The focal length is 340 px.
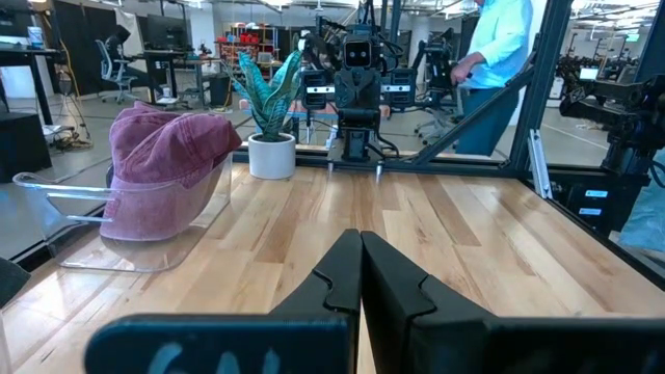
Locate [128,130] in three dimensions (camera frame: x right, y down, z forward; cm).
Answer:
(-28.9, -8.3, 46.7)

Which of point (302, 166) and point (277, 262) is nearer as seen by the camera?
point (277, 262)

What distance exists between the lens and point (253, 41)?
3.577 m

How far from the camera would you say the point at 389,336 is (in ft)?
0.242

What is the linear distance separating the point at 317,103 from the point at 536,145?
45.2cm

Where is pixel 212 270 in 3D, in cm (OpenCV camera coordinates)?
(-14.2, 9.4, 39.0)

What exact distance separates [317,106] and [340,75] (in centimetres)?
6.7

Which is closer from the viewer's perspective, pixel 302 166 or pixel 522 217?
pixel 522 217

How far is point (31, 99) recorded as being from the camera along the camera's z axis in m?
2.981

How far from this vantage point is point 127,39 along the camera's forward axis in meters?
3.483

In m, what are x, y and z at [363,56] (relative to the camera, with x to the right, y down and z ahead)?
(0.047, -0.222, 0.558)

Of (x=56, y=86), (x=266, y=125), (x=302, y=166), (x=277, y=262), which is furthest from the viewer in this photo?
(x=56, y=86)

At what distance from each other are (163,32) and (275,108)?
3.712 m

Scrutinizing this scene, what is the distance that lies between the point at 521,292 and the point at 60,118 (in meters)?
4.079

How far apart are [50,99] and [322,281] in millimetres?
4239

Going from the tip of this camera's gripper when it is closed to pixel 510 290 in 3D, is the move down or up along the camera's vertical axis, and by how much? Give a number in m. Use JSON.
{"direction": "down", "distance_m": 0.092}

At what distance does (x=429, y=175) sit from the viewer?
0.716m

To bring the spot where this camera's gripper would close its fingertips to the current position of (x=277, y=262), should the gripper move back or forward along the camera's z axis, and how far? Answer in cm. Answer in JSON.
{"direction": "forward", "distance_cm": 29.9}

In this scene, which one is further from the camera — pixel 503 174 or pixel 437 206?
pixel 503 174

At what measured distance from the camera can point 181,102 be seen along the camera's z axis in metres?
3.565

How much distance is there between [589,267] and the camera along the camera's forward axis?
1.353 ft

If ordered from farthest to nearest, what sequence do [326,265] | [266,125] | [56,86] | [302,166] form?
[56,86] > [302,166] > [266,125] > [326,265]

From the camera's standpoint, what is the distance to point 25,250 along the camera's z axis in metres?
0.388

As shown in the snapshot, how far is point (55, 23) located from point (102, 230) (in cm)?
367.3

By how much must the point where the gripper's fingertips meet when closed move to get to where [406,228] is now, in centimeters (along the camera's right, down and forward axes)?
(9.5, 3.7, 38.6)

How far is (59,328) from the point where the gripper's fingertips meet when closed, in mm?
343

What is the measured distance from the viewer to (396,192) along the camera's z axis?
2.024ft
